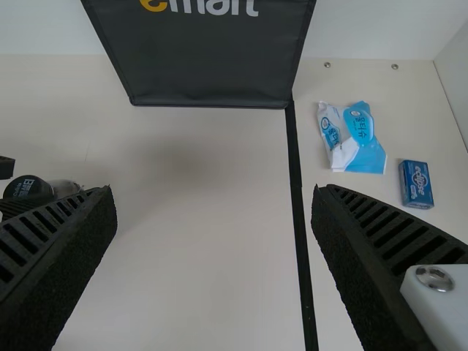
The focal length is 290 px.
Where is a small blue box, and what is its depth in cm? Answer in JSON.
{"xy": [414, 180], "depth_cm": 45.8}
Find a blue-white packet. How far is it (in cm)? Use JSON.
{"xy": [355, 150], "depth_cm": 44.5}
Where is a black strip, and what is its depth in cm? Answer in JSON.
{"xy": [309, 325], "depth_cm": 38.4}
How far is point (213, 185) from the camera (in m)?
0.47
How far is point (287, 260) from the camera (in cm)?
41.9
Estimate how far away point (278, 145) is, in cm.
50.2
